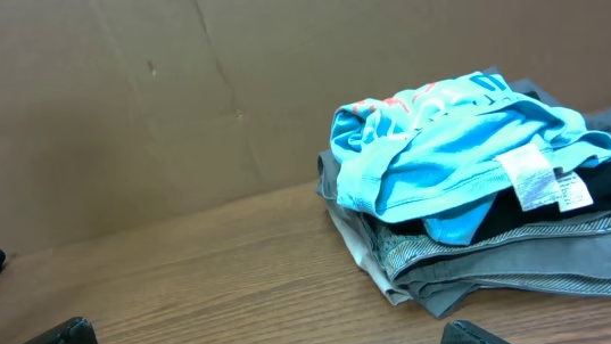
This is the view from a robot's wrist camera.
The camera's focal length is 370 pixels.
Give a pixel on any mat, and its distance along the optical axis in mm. This photo doesn't show any mat.
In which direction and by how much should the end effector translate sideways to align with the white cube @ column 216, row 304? I can't tell, because I don't see any white cube.
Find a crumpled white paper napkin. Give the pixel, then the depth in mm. No crumpled white paper napkin in view, so I can't say.
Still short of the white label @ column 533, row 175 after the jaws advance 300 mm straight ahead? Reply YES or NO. NO.
